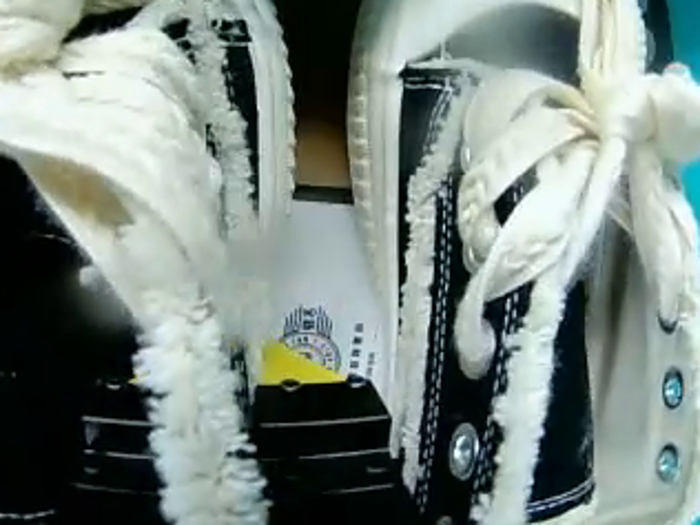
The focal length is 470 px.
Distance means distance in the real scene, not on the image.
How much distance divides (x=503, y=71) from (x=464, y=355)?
0.060 metres

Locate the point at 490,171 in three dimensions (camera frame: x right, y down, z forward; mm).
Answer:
(27, -16, 85)

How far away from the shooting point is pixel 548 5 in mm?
99

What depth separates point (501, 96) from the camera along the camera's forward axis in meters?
0.091

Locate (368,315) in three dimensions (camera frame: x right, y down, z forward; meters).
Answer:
(0.007, 0.019, 0.164)

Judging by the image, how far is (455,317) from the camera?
0.088 meters

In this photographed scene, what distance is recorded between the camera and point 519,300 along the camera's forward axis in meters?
0.076

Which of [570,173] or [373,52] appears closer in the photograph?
[570,173]

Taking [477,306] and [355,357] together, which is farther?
[355,357]

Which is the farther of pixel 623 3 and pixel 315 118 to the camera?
pixel 315 118

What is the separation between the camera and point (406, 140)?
112mm

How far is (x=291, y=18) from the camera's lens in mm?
142

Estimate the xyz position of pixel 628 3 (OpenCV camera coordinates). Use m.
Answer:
(0.078, -0.061, 0.093)

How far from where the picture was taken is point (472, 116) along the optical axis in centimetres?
9.2

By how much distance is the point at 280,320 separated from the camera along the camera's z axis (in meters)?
0.159

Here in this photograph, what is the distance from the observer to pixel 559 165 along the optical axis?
0.267ft

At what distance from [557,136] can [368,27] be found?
6.3 cm

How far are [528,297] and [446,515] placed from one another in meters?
0.043

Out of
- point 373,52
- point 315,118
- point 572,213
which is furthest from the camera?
point 315,118

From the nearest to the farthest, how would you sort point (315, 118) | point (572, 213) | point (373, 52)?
point (572, 213) → point (373, 52) → point (315, 118)

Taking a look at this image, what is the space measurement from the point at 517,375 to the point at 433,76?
6.9 centimetres

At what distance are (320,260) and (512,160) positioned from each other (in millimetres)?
88

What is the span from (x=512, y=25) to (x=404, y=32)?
0.093 ft
